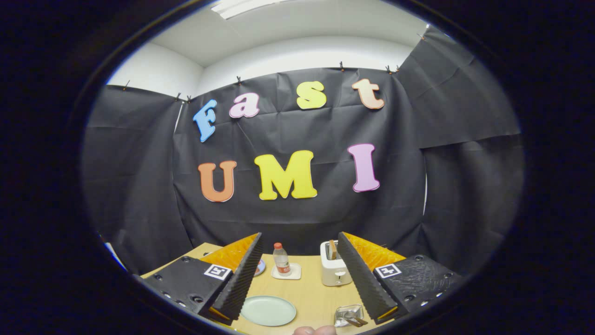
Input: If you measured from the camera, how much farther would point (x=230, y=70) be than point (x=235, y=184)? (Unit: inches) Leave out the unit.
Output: 6.6
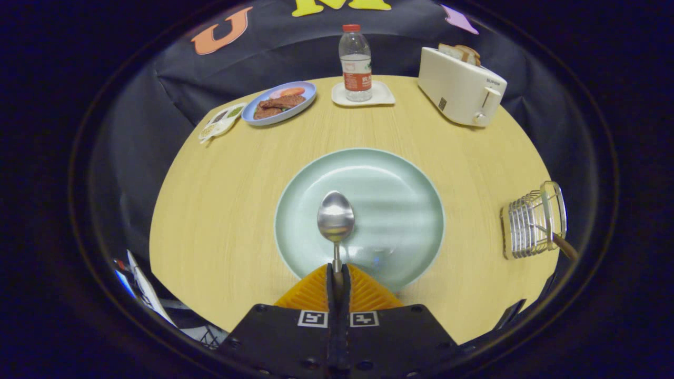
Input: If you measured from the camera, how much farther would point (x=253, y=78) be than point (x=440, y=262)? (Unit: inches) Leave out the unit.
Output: 11.3
